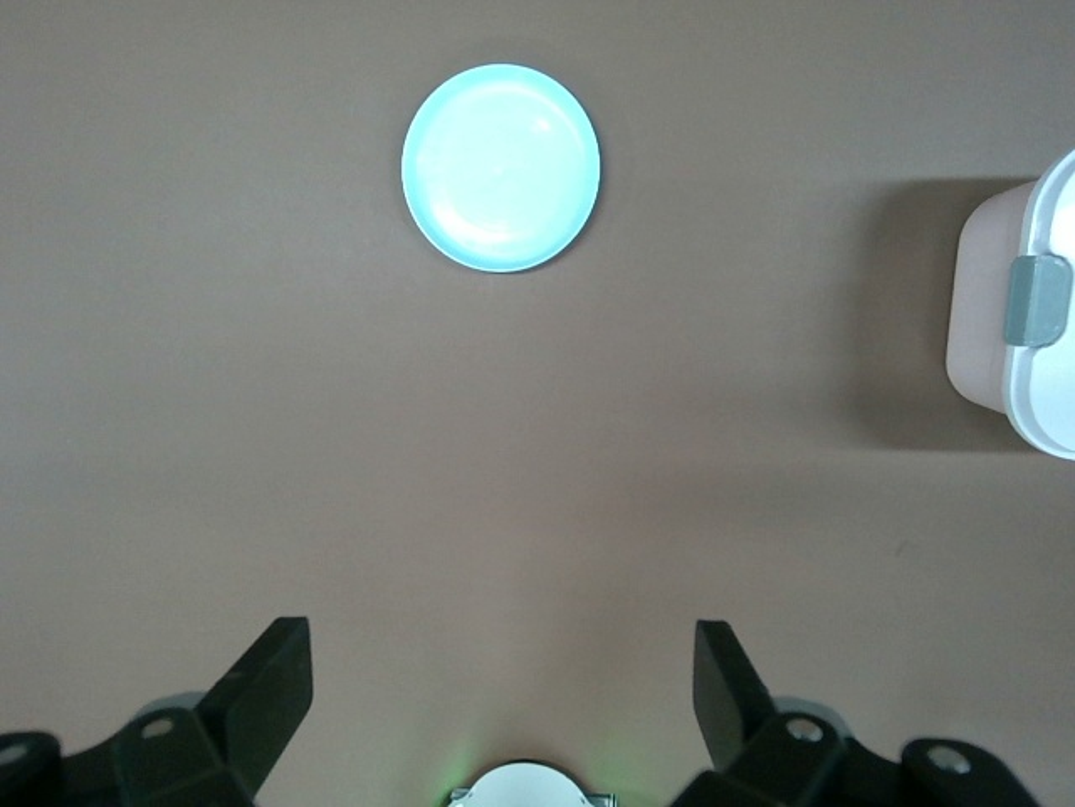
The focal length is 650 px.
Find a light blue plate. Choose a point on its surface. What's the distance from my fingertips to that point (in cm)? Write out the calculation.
Where the fingertips would meet: at (502, 656), depth ≈ 16.4 cm
Light blue plate: at (501, 158), depth ≈ 61.2 cm
Ahead = object depth − fingertip depth = 61.2 − 16.4 = 44.8 cm
Right of the fingertips ≈ -2.9 cm
Down from the fingertips ≈ -29.9 cm
Distance = √(ahead² + right² + down²) = √(44.8² + (-2.9)² + (-29.9)²) = 53.9 cm
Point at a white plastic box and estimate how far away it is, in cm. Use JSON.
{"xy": [1013, 328], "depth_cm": 47.6}
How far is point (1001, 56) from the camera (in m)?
0.580
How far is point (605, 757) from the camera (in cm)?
72.3
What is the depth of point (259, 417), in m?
0.676
